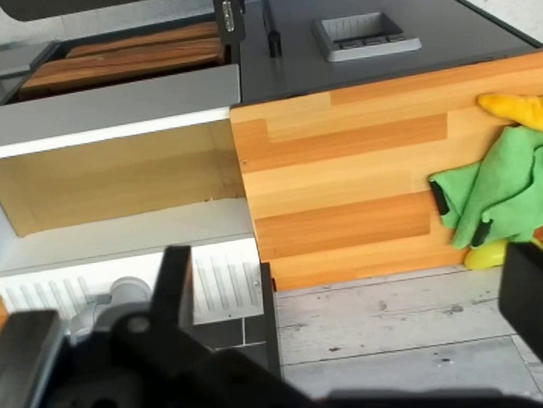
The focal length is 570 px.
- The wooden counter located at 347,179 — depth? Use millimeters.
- Measured from the camera, the wooden counter located at 347,179 is 616 mm away.
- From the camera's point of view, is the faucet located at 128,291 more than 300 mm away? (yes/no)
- Yes
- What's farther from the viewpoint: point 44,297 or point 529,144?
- Between point 44,297 and point 529,144, the object deeper in the scene is point 44,297.
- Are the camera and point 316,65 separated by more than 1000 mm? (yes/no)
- No
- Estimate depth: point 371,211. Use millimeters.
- Along the camera's viewing axis, point 371,211 is 637 mm out.
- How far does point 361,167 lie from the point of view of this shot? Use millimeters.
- Relative to the camera, point 361,167 sits at a depth of 610 mm.
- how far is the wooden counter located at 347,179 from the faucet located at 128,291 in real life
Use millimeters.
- The wooden counter located at 347,179 lies at a distance from the faucet located at 128,291 of about 288 mm.
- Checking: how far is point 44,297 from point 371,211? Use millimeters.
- Measured point to point, point 44,297 and point 371,211 are 413 mm apart.
